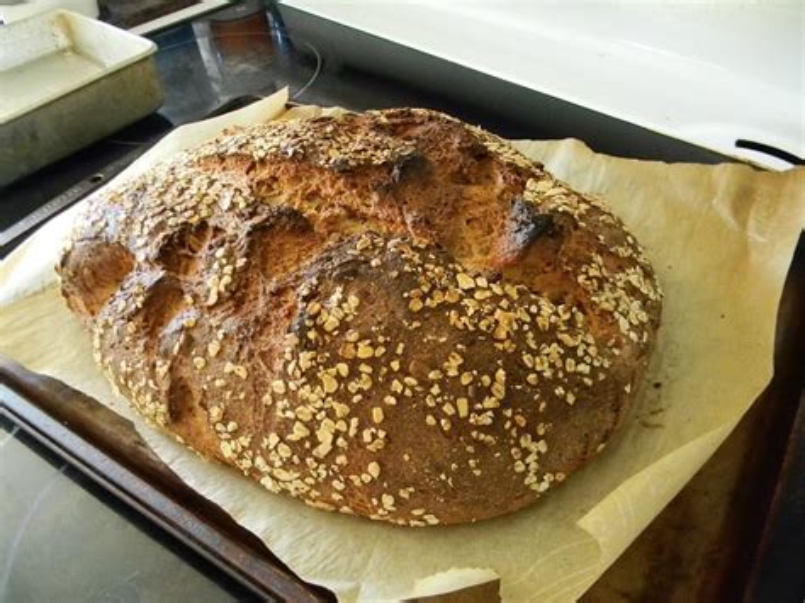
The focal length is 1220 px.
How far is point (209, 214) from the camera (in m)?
0.680
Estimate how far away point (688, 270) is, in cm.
73.8
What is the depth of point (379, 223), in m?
0.670
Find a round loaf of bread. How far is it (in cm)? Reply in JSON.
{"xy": [369, 313], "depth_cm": 62.2}
